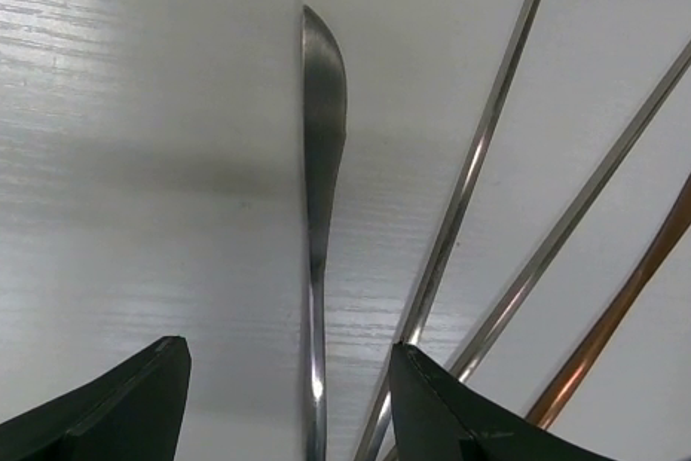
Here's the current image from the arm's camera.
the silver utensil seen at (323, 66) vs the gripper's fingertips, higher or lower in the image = Higher.
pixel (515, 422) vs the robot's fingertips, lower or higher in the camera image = Lower.
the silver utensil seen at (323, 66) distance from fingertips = 9cm.
